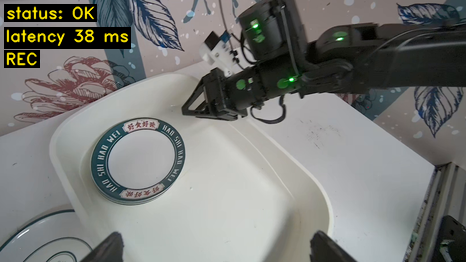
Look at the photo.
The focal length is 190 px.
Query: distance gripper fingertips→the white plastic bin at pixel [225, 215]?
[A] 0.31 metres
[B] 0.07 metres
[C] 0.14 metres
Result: [A] 0.31 metres
